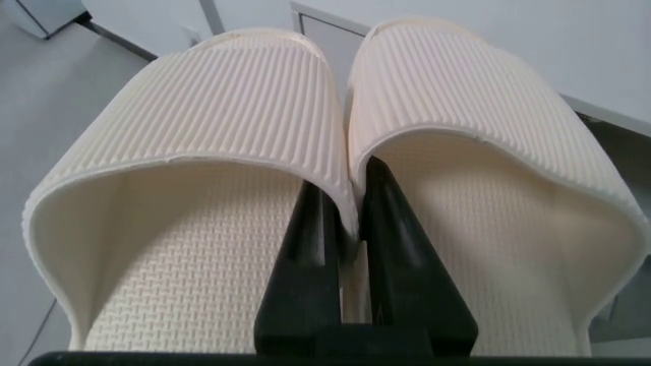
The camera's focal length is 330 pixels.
Which is farther from the spot the photo was taken from, the spot at pixel column 627, row 65 or the spot at pixel column 113, row 88?
(1) the spot at pixel column 627, row 65 (2) the spot at pixel column 113, row 88
Answer: 2
Compute the norm of the vector from the spot at pixel column 56, row 41 to the spot at pixel column 18, row 334.
(1) 23.8 centimetres (2) 42.4 centimetres (3) 75.7 centimetres (4) 135.0 centimetres
Answer: 4
Which lies at a shorter distance from the camera: the spot at pixel column 56, row 41 or the spot at pixel column 18, row 334?
(1) the spot at pixel column 56, row 41 (2) the spot at pixel column 18, row 334
Answer: 2
Depth estimate for the spot at pixel column 184, row 27, please.
(1) 82.3 centimetres (2) 118.5 centimetres
Answer: 2
Range to the spot at pixel column 56, row 102?
(1) 151.0 centimetres (2) 290.9 centimetres (3) 78.4 centimetres
Answer: 1
